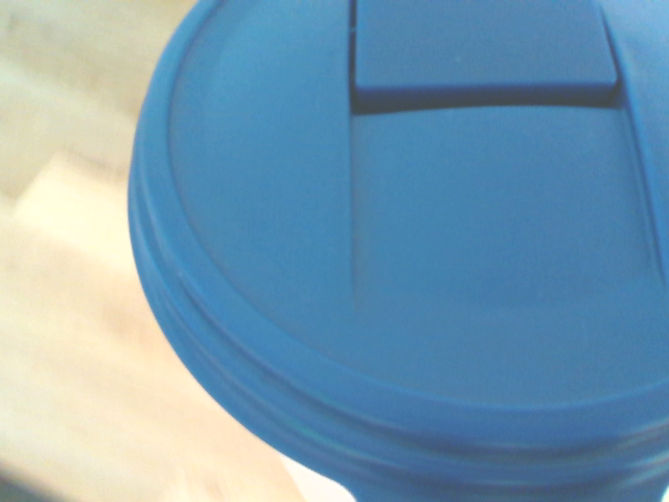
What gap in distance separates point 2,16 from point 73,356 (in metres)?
0.29

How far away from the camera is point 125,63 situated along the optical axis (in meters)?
0.49

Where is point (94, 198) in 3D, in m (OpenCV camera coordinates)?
(-0.168, -0.033, 0.446)

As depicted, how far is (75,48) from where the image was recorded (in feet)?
1.63

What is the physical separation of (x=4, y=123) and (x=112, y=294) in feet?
0.53

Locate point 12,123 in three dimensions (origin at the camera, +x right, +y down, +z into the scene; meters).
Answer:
(-0.236, -0.088, 0.466)

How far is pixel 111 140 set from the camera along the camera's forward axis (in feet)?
1.53

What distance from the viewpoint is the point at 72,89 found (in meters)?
0.48

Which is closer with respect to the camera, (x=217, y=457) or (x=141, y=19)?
(x=217, y=457)

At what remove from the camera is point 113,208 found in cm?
44.3

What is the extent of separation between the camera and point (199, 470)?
0.38m

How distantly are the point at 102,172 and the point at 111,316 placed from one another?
110 mm

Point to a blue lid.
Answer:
[418,241]

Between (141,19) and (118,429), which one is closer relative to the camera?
(118,429)

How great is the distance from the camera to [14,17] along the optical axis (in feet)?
1.66

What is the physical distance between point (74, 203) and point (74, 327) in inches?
3.59

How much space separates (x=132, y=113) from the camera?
0.48 m
